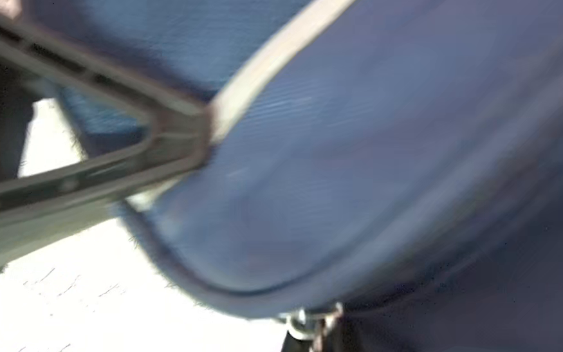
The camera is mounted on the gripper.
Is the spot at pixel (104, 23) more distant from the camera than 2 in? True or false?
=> true
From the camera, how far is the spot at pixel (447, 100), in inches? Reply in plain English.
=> Its depth is about 3 in.
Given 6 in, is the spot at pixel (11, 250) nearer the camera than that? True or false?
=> true
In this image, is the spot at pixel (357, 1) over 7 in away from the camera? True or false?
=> false
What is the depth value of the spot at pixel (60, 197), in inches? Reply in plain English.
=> The camera is 4 in from the spot at pixel (60, 197).
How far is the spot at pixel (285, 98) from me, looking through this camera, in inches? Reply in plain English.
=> Close to 3 in.
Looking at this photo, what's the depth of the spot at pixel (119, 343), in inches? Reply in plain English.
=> 12 in from the camera.
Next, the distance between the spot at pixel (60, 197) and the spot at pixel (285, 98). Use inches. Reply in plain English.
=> ~2 in
